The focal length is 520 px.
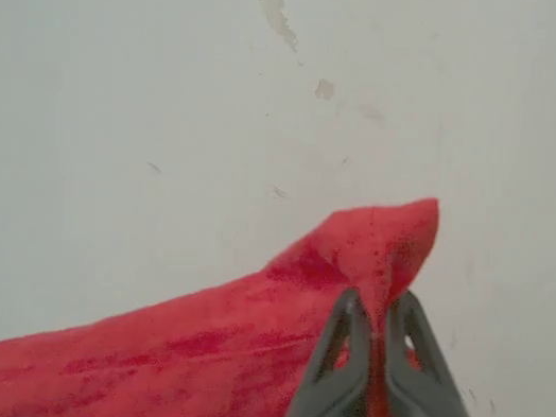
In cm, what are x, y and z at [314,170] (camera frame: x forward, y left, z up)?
(47.8, -3.3, 3.4)

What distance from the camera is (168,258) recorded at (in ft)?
1.81

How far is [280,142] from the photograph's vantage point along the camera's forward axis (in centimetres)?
48.7

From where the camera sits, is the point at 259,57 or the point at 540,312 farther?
the point at 259,57

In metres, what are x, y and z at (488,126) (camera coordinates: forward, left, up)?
(0.411, -0.171, 0.068)

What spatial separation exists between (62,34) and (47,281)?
0.26 meters

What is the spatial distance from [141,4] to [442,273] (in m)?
0.36

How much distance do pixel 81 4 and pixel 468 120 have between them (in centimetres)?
36.9

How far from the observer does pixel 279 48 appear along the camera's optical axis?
1.546ft

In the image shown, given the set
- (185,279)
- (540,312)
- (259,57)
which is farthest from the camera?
(185,279)

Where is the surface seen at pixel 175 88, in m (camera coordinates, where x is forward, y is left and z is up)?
(0.516, 0.092, 0.109)

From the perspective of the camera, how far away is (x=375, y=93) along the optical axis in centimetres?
44.5

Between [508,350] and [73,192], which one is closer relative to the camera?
[508,350]

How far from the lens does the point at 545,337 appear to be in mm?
423

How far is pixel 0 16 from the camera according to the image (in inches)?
22.17

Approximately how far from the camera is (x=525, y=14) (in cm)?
38.6

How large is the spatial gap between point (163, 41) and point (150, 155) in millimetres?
106

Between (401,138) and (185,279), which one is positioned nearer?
(401,138)

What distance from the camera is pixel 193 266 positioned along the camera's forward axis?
0.54m

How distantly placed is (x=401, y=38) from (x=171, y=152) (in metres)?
0.24

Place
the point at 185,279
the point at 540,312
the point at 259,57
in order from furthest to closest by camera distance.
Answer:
the point at 185,279 > the point at 259,57 > the point at 540,312

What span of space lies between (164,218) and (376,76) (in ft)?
0.82

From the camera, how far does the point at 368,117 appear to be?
0.45 m
